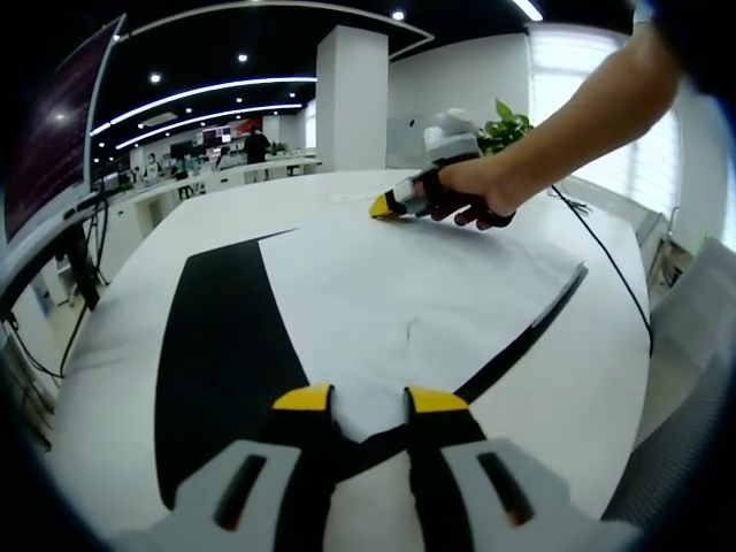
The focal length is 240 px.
Measured from the camera, the point at x=396, y=131 is 317 centimetres away.
Of the point at x=522, y=297 and the point at x=393, y=92, the more distant from the viewpoint is the point at x=393, y=92.
The point at x=391, y=234 lies at a distance from the point at x=529, y=237 of about 22 centimetres.
The real-world distance between the point at x=393, y=92 and the point at x=235, y=120 is approximately 474 centimetres.
Judging by eye, the point at x=477, y=107 is 215 centimetres from the camera.
